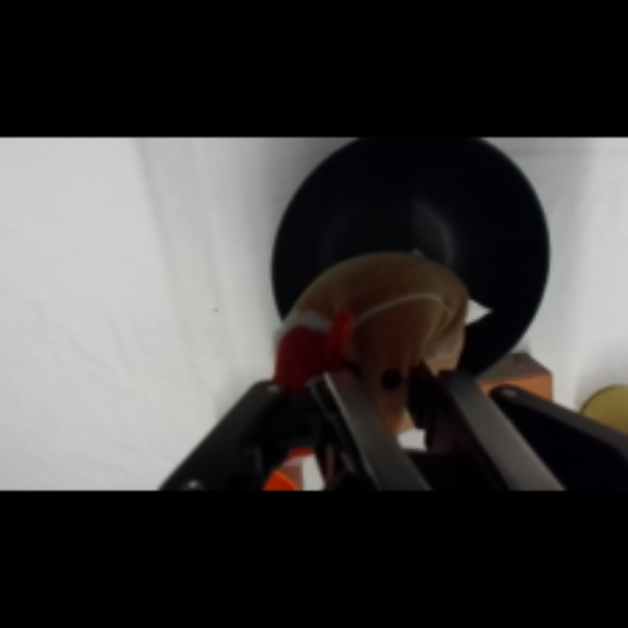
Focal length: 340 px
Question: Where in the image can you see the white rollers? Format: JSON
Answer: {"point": null}

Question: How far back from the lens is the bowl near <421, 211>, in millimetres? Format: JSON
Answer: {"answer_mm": 260}

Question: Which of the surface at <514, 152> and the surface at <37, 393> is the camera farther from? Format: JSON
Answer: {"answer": "surface at <37, 393>"}

